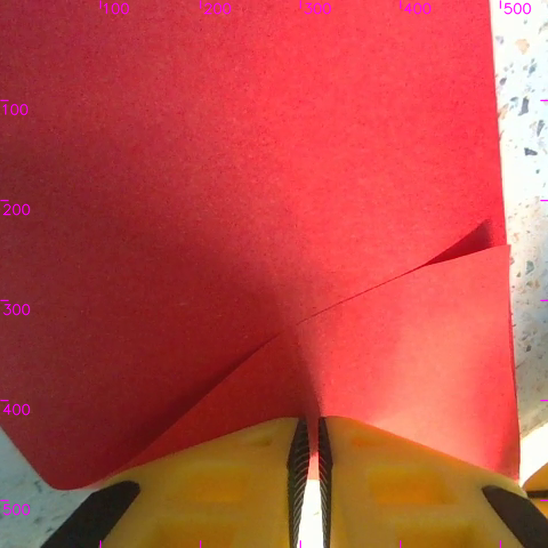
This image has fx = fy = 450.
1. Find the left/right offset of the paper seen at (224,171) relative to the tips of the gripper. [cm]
left by 1.3 cm
